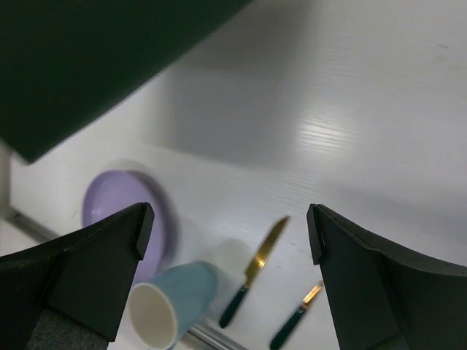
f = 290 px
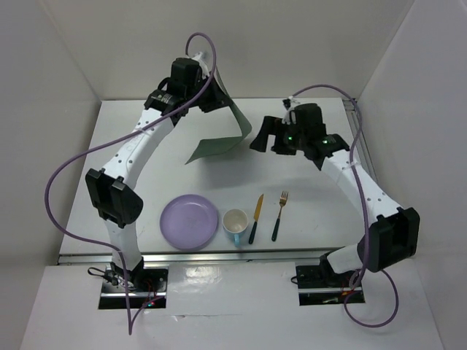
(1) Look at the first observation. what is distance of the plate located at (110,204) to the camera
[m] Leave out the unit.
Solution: 0.512
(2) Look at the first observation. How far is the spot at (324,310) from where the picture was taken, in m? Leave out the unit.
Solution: 0.339
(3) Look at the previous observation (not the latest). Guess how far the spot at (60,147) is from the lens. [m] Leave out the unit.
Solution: 0.576
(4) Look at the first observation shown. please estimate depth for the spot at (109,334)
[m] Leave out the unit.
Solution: 0.108
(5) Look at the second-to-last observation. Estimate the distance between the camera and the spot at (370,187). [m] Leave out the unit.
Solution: 0.303
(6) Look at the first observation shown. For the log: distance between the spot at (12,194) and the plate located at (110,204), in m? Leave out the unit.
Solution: 0.374
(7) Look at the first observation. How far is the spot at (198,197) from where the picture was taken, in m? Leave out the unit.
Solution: 0.415
